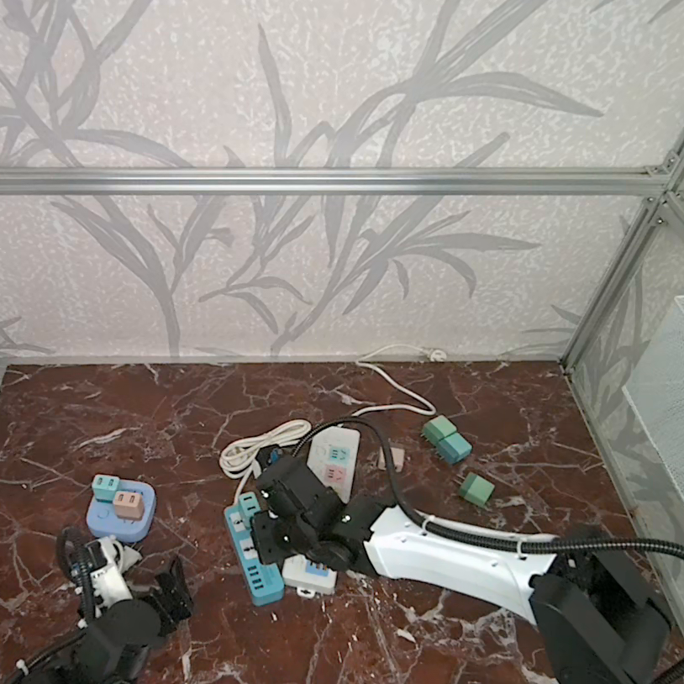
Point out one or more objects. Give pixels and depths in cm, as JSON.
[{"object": "teal cube plug", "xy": [105, 487], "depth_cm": 97.2}, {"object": "pink cube plug", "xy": [128, 506], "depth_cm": 95.1}, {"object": "green cube plug", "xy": [476, 489], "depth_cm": 103.4}, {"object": "green double cube plug", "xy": [448, 441], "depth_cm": 109.0}]
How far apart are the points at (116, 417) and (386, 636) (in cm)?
61.3
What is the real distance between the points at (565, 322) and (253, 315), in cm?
62.0
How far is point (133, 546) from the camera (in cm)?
97.2
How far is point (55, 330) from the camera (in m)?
1.235
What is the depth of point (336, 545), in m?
0.651
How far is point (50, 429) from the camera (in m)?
1.146
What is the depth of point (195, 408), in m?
1.177
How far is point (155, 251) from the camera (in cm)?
110.0
